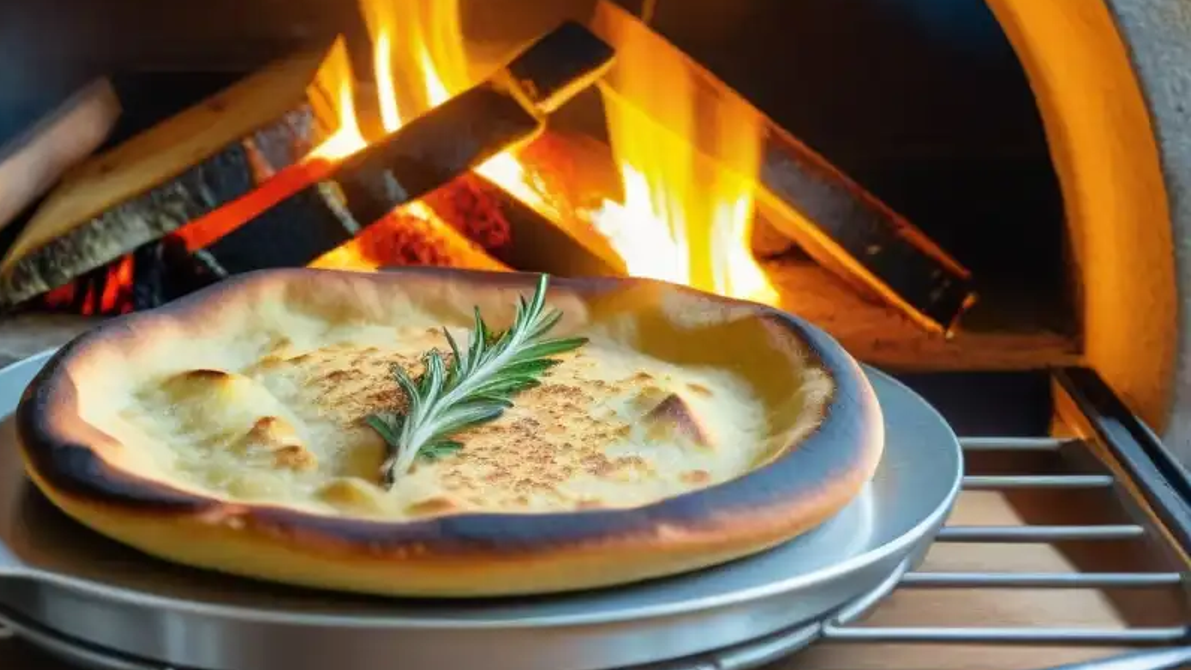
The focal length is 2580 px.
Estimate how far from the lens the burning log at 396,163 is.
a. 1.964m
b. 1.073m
b
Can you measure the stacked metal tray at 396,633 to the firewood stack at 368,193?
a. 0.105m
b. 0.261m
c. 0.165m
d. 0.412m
d
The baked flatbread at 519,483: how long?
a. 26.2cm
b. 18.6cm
a
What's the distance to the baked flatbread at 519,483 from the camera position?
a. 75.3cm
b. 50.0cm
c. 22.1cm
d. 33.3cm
a
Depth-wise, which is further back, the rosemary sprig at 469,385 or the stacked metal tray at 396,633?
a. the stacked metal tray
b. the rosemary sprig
b
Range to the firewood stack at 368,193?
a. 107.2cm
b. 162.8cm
a
